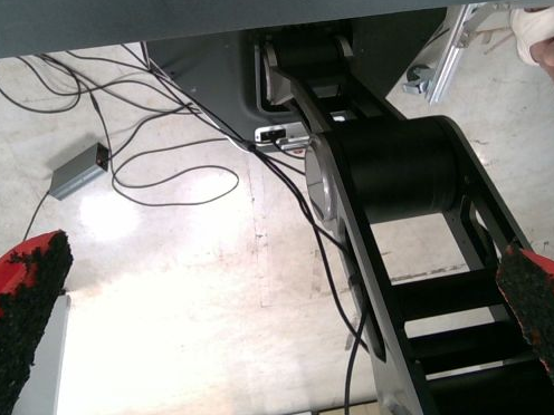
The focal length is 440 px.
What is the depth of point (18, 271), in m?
0.076
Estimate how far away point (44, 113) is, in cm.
103.1
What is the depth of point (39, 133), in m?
1.056
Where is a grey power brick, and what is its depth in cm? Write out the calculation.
Position in the image: (82, 172)
Endpoints: (47, 192), (108, 151)
Apparent size = √((108 - 47)² + (192 - 151)²) = 73 px
True size ≈ 18.6 cm
Distance = focal length · true size / apparent size = 440 · 18.6 / 73 = 112.1 cm
